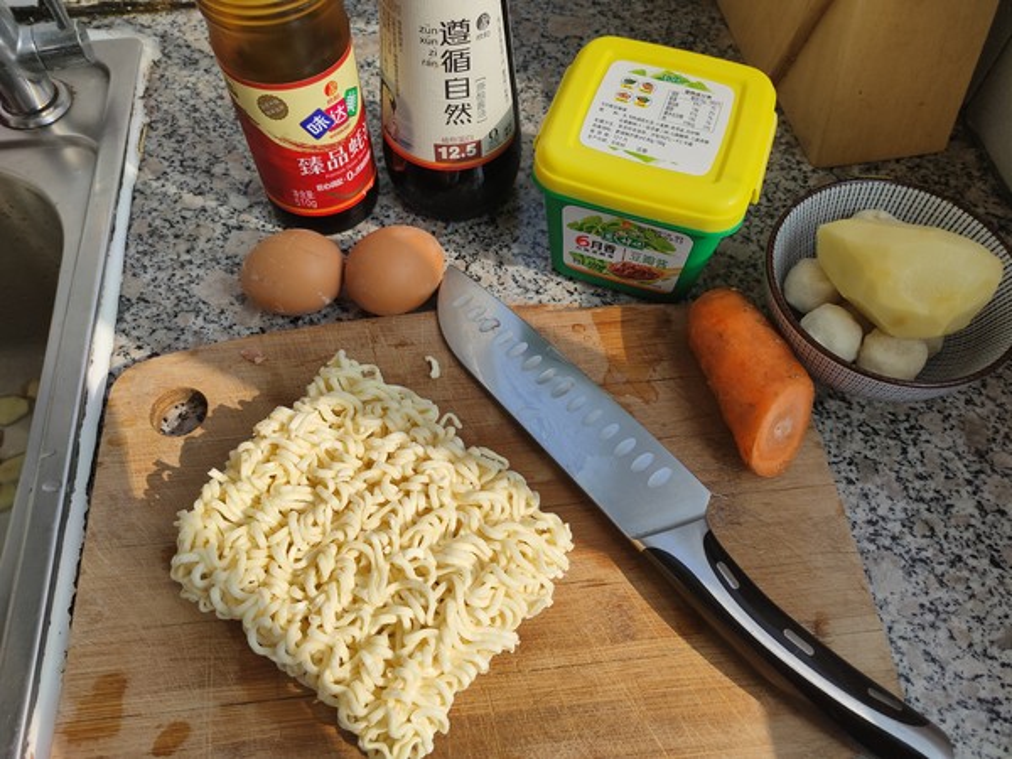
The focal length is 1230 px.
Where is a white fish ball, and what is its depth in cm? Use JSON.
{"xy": [893, 355], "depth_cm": 59.7}
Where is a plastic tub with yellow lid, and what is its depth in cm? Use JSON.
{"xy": [651, 162], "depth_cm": 60.1}
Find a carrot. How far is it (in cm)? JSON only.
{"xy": [751, 378], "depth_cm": 60.0}
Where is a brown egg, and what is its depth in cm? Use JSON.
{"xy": [292, 272], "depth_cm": 63.4}
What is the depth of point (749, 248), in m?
0.69
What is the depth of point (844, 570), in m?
0.58
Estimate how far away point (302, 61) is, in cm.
59.2
